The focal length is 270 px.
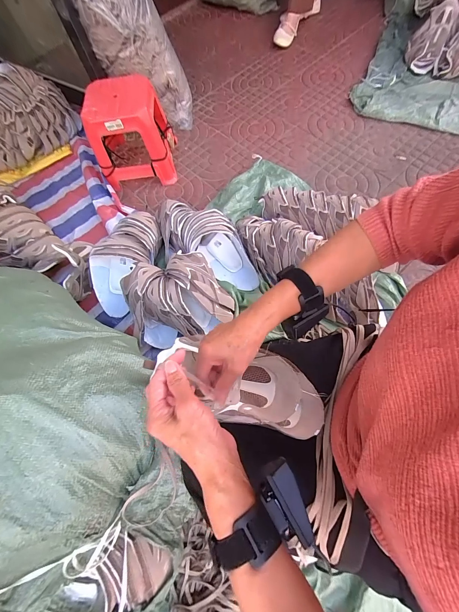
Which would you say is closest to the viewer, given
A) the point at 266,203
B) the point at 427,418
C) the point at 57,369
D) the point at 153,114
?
the point at 427,418

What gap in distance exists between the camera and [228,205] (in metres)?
0.979

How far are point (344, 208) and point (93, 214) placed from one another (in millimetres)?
912

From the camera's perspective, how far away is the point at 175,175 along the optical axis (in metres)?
1.098

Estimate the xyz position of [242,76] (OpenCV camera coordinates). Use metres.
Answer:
(0.064, -1.137, 1.317)

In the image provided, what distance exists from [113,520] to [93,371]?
0.857ft

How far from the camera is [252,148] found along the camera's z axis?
116.1 centimetres

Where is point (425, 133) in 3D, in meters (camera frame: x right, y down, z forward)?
(0.816, -0.719, 1.108)

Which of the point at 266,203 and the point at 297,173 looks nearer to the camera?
the point at 266,203

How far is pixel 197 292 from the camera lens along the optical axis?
77.4 cm

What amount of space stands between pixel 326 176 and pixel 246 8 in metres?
1.152

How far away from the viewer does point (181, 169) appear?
44.16 inches

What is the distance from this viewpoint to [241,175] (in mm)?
1068

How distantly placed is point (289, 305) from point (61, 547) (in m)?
0.537

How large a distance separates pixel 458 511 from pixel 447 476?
0.058ft

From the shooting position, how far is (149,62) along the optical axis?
958 millimetres

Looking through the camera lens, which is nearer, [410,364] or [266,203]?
[410,364]

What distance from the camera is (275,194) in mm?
881

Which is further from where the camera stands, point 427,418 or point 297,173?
point 297,173

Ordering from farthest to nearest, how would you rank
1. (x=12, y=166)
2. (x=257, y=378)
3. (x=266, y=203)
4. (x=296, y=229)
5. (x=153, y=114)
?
(x=12, y=166), (x=153, y=114), (x=266, y=203), (x=296, y=229), (x=257, y=378)

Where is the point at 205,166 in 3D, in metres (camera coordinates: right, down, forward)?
(-0.101, -0.591, 1.130)

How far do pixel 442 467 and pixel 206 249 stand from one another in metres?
0.799

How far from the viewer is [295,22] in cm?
132.6
